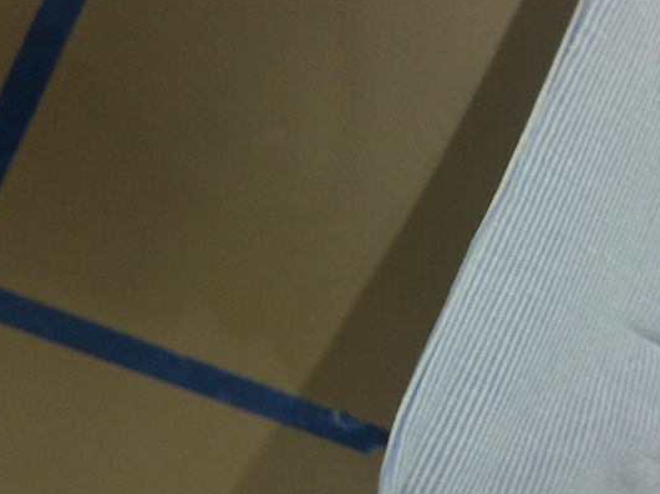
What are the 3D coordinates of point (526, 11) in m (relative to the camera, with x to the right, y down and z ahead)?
(0.063, -0.076, 0.183)

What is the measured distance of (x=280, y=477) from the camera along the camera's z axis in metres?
0.191

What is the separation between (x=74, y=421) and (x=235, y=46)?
123 millimetres

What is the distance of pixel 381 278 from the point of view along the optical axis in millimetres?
187

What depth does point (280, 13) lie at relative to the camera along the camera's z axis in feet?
0.565

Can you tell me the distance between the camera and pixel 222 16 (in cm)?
17.0

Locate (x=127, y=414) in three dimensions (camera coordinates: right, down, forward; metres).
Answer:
(-0.062, 0.052, 0.182)

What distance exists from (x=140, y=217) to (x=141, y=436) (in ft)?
0.224

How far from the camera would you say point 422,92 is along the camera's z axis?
18.2 cm

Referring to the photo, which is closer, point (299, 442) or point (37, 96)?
point (37, 96)

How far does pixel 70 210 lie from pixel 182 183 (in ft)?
0.108

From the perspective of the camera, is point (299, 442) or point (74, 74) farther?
point (299, 442)

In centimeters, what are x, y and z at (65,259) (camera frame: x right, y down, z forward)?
(-7.8, 0.4, 17.3)

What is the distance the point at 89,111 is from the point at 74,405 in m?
0.088

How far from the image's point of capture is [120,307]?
0.177 meters

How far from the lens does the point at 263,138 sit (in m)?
0.176

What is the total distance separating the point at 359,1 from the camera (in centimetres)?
17.5

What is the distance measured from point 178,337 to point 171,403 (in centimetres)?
2.1

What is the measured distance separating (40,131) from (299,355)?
102 millimetres

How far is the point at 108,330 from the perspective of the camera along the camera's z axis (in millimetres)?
178
